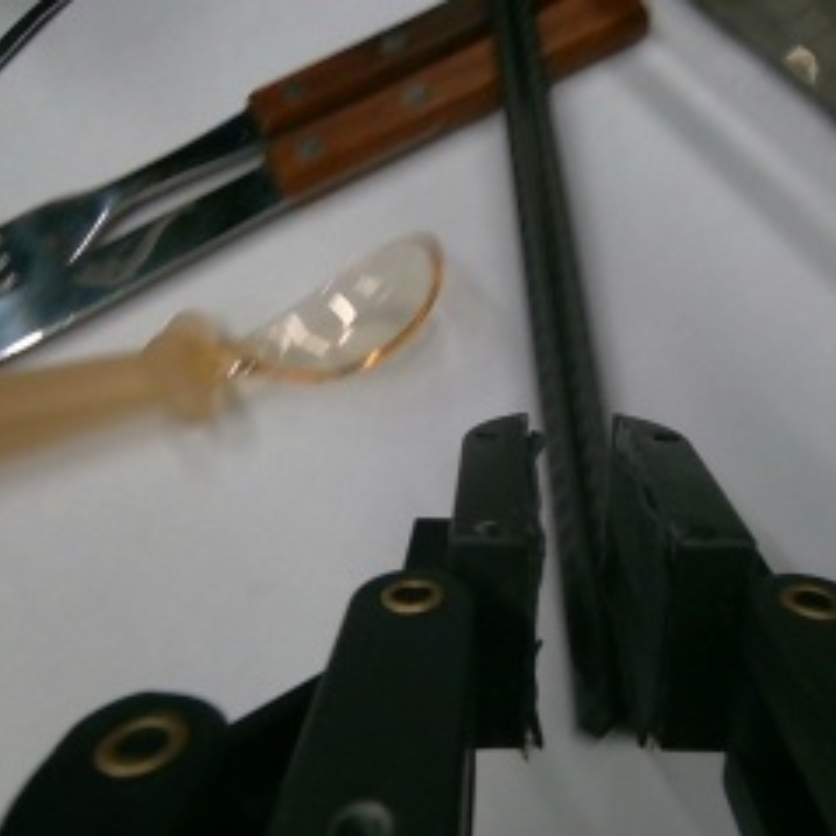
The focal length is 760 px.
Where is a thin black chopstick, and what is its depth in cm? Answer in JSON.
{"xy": [571, 407], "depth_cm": 12.8}
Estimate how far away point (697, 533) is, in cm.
7.3
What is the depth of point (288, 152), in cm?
16.6
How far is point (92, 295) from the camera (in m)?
0.160
